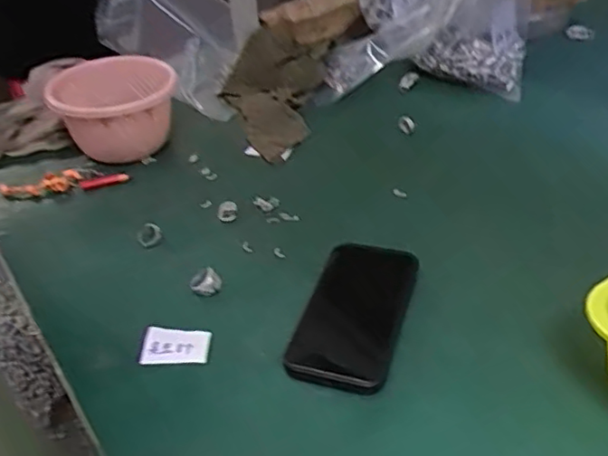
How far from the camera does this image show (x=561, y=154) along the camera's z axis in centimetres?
78.7

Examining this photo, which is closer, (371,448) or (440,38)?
(371,448)

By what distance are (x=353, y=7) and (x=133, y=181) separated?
487mm

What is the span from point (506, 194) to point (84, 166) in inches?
19.45

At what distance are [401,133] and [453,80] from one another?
14.4cm

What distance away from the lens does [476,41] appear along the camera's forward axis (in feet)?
2.68

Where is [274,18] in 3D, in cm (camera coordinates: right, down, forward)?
(-4.2, -30.2, 91.2)

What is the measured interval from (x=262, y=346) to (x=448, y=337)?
0.491ft

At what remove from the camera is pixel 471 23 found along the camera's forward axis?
0.81m

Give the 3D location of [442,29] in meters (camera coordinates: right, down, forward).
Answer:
(0.182, -0.260, 0.828)

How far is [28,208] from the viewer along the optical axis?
2.230 feet

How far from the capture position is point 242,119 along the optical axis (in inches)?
30.85

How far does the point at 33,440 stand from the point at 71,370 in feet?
2.44

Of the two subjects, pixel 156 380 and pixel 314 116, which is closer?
pixel 156 380

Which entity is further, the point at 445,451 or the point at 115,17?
the point at 115,17

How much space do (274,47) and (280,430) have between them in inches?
21.84

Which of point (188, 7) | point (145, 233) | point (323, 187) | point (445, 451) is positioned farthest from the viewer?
point (188, 7)

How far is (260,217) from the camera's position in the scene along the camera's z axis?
641 millimetres

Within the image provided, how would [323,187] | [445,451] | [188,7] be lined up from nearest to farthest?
[445,451] → [323,187] → [188,7]

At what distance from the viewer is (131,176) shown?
700 mm

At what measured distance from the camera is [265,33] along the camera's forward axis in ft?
2.84

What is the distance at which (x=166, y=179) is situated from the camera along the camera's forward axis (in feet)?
2.29

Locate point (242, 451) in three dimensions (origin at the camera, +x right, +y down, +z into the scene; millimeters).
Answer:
(-46, 170, 481)
